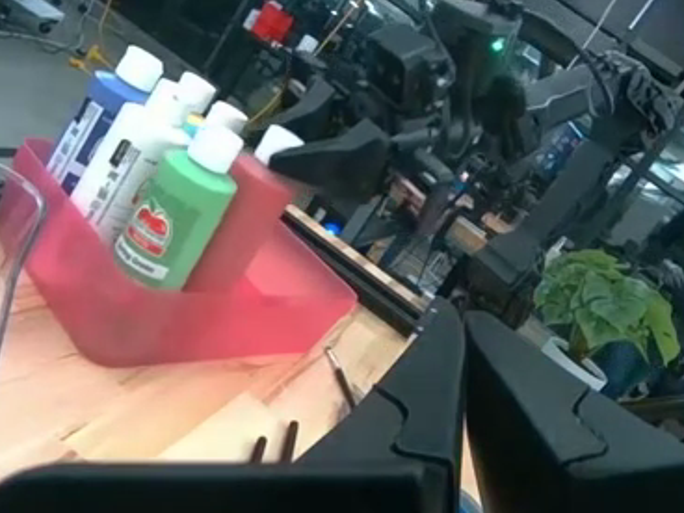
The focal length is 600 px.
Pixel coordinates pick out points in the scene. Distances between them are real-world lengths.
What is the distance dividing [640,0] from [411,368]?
15.747 ft

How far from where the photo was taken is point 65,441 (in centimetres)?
34.2

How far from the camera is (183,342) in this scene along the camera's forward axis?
1.435 feet

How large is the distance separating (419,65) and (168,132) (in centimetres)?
17.6

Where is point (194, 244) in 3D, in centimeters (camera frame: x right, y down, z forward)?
(-9.2, -0.8, 39.7)

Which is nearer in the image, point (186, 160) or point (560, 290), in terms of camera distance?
point (186, 160)

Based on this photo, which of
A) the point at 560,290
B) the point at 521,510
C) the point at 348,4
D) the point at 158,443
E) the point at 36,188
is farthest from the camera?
the point at 348,4

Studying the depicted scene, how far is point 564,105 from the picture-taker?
576 mm

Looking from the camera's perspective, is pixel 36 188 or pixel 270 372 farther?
pixel 270 372

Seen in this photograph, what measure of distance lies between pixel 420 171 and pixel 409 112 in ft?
0.164

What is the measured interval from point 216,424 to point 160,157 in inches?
7.17

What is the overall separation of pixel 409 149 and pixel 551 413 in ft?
1.247

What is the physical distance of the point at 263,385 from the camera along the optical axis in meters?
0.491

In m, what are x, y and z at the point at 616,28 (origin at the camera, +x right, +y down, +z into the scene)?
(1.968, -1.638, 4.047)

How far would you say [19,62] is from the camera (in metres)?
3.826

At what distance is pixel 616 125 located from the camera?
2.170 feet

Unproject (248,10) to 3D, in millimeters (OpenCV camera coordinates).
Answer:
(-665, -1779, 4372)

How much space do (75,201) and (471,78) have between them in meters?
0.302

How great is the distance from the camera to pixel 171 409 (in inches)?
16.08

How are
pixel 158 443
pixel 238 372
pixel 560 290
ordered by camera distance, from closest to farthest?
pixel 158 443
pixel 238 372
pixel 560 290

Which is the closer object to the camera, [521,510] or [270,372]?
[521,510]

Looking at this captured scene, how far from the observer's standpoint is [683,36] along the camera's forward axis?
13.128ft

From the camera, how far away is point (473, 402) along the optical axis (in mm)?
91
